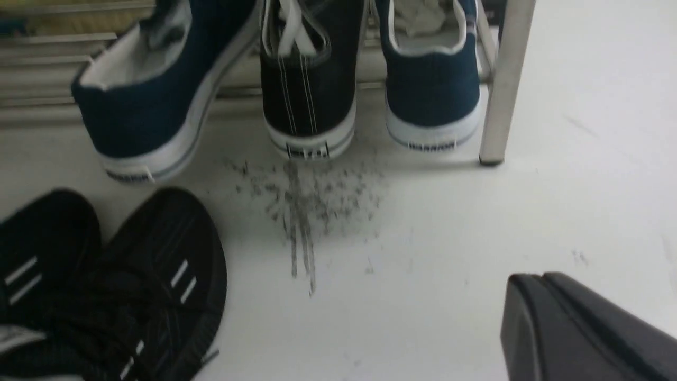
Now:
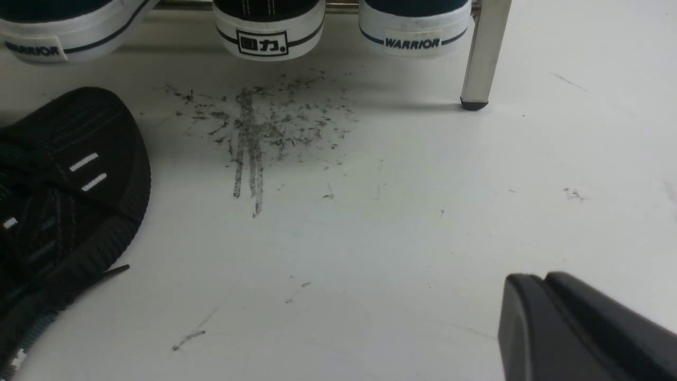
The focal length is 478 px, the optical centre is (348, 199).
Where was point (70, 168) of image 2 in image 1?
[171, 283]
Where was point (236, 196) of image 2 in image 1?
[293, 275]
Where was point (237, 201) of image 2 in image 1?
[295, 280]
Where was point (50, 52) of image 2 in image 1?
[141, 178]
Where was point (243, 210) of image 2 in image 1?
[301, 290]
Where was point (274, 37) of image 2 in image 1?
[317, 148]
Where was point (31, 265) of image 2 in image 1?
[157, 372]
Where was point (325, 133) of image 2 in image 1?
[362, 201]
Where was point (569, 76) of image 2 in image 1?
[582, 119]
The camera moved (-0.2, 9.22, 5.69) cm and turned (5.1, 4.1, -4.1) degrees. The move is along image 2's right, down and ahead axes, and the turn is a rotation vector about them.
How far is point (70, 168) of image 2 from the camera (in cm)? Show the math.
Match in image 1: (171, 283)
Lens distortion: small
With the camera's turn undone = (171, 283) rotated by (-5.1, -4.1, 4.1) degrees = (120, 316)
Parallax in y = 316 - 168 = 148 px
Pixels from centre = 316 - 199 = 117 px
Depth = (focal length * move down - pixels from centre * move ahead) / parallax = (478 * 9.22 - 117 * 5.69) / 148 = (4407.16 - 665.73) / 148 = 3741.43 / 148 = 25.3 cm
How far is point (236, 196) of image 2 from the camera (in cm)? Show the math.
Match in image 1: (293, 275)
Lens distortion: small
With the camera's turn undone = (293, 275) rotated by (-5.1, -4.1, 4.1) degrees = (250, 315)
Parallax in y = 315 - 196 = 119 px
Pixels from centre = 315 - 199 = 116 px
Depth = (focal length * move down - pixels from centre * move ahead) / parallax = (478 * 9.22 - 116 * 5.69) / 119 = (4407.16 - 660.04) / 119 = 3747.12 / 119 = 31.5 cm
